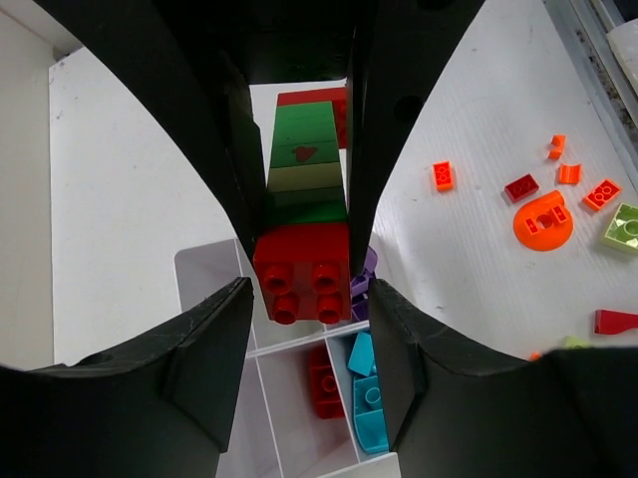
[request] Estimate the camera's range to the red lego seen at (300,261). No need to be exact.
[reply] About 0.13 m.
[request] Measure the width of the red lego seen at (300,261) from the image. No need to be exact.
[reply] About 0.03 m.
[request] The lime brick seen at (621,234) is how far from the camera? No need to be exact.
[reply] About 0.31 m.
